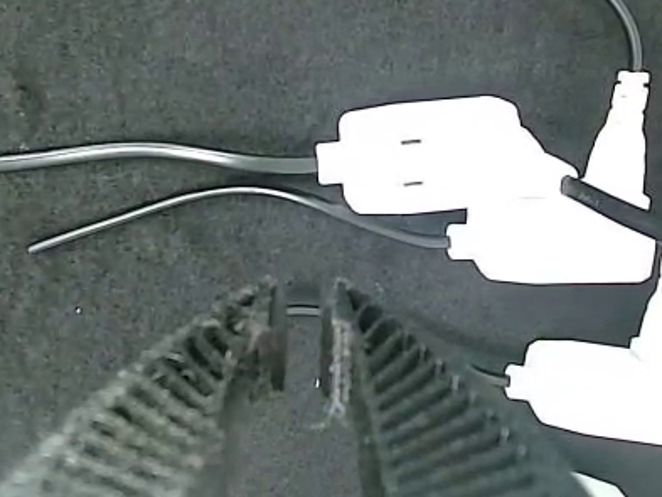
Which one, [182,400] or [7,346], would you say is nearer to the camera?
[182,400]

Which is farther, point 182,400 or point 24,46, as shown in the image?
point 24,46

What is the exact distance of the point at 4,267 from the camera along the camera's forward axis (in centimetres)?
24.7

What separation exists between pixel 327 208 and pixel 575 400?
0.340 ft

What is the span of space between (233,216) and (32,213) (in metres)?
0.06

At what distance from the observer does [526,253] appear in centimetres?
22.8

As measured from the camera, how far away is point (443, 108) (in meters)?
0.22

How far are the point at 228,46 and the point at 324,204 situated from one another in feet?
0.19

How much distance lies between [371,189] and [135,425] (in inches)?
5.31

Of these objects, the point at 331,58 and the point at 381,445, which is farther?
the point at 331,58

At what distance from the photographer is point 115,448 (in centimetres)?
9.4

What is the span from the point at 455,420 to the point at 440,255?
0.15 metres

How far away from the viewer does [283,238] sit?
24.6cm

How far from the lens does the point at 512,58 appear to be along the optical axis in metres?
0.23

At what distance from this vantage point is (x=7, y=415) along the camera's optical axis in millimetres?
261

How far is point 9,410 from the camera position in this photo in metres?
0.26

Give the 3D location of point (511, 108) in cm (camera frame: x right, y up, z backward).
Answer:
(5.3, 4.1, -22.1)

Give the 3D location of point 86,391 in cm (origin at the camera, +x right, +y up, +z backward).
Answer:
(-8.1, -4.8, -26.0)

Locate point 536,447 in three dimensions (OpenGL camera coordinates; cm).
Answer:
(2.5, -2.4, -9.3)

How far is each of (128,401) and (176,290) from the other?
150mm

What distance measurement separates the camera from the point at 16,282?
24.9cm
